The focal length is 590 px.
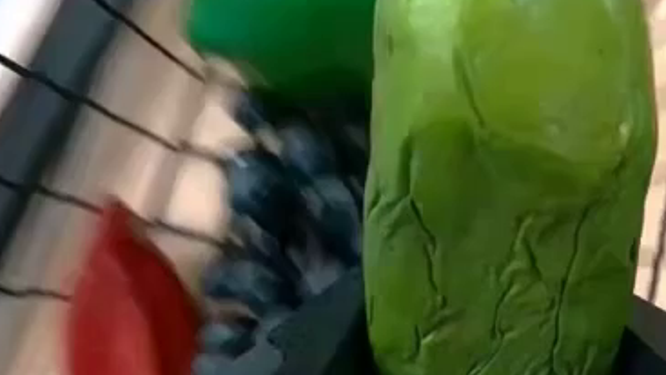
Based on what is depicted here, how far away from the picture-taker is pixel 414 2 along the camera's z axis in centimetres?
6.6

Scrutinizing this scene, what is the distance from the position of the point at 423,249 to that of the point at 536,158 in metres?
0.02

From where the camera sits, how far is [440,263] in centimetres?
7.1

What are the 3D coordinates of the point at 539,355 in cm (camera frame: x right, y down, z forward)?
(2.7, 2.2, 7.3)

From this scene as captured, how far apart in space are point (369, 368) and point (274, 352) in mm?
17

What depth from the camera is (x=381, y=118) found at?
73 millimetres

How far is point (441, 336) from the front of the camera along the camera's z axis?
0.242ft

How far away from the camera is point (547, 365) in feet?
0.24

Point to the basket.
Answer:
(62, 133)

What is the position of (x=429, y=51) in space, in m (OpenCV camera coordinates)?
(0.011, -0.015, 0.065)

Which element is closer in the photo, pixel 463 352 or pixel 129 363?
pixel 463 352

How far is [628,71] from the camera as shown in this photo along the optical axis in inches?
2.51

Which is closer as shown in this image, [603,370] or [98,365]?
[603,370]

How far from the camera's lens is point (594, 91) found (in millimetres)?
62

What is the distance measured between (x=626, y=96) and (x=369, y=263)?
0.04m

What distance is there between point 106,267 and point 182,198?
0.03 meters

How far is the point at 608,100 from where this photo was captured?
0.206 feet
